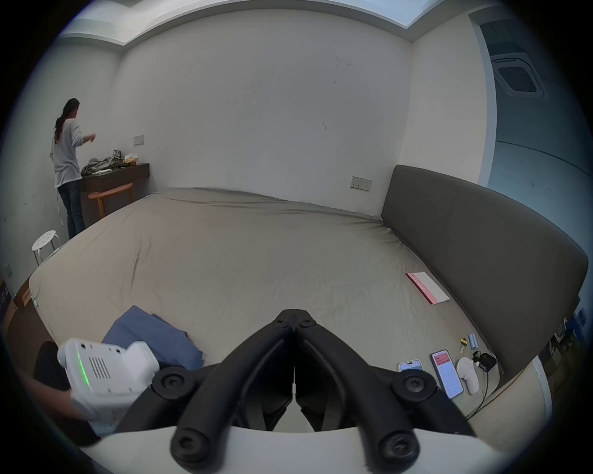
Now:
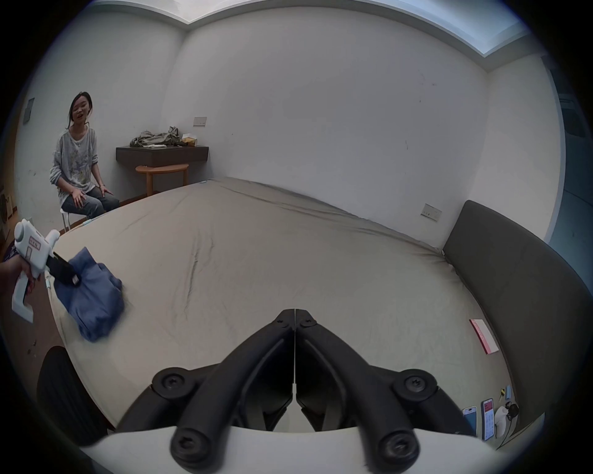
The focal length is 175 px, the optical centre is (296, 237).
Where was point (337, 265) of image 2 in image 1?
[253, 243]
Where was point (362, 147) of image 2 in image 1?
[282, 136]
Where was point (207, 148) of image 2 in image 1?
[147, 164]
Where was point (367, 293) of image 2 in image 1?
[278, 261]
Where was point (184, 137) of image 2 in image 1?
[127, 158]
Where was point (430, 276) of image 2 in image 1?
[358, 241]
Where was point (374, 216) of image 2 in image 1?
[305, 197]
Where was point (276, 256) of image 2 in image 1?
[200, 244]
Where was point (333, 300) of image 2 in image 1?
[243, 269]
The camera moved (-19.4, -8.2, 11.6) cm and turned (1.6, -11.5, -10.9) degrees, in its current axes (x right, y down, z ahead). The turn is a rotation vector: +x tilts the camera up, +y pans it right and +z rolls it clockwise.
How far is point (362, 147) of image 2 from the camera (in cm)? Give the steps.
Match in image 1: (282, 136)
Lens distortion: too large to triangulate
Estimated depth ≈ 109.2 cm
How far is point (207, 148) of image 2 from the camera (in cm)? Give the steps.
Match in image 1: (147, 164)
Lens distortion: too large to triangulate
Estimated depth ≈ 138.1 cm
